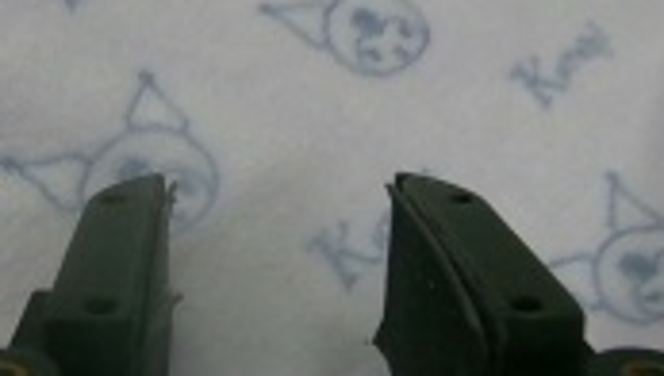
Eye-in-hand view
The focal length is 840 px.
[request] Pixel column 117, row 339 and pixel column 274, row 97: which one is nearer to the camera?
[reply] Pixel column 117, row 339
[request] i need the depth for pixel column 316, row 28
Round it.
[reply] About 0.16m
[request] Give me the range from the camera to pixel column 5, row 32. Round it.
[reply] About 0.12m
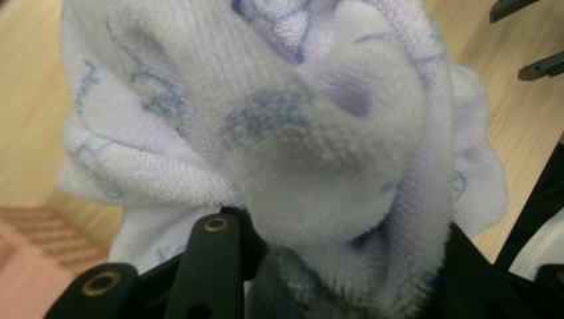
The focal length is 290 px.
[request] Pixel column 216, row 204 and pixel column 57, row 133: which one is nearer to the camera?
[reply] Pixel column 216, row 204
[request] i need the depth for the towel at column 280, row 133
Round it.
[reply] About 0.06m
[request] Give me the range from the camera to pixel column 507, row 212. Round it.
[reply] About 0.30m
